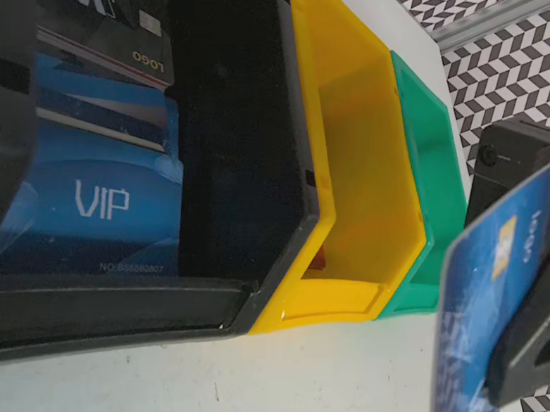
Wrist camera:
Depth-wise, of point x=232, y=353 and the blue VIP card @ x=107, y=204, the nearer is the blue VIP card @ x=107, y=204.
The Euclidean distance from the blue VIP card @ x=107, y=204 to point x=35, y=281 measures 2.4 in.
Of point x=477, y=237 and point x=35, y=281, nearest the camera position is point x=477, y=237.
